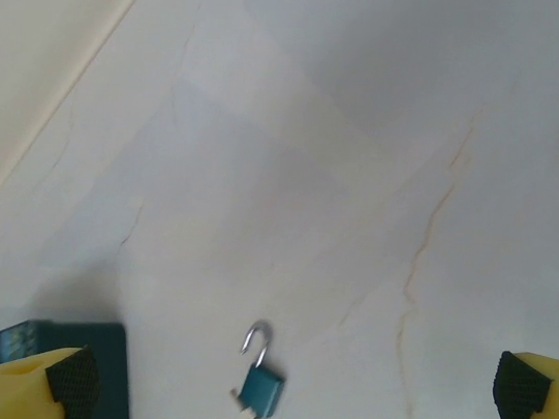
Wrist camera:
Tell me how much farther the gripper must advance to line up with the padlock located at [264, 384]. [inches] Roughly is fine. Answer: 4 in
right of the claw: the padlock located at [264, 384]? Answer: no
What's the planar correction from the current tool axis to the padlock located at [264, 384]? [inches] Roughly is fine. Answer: left: 1 in, down: 5 in
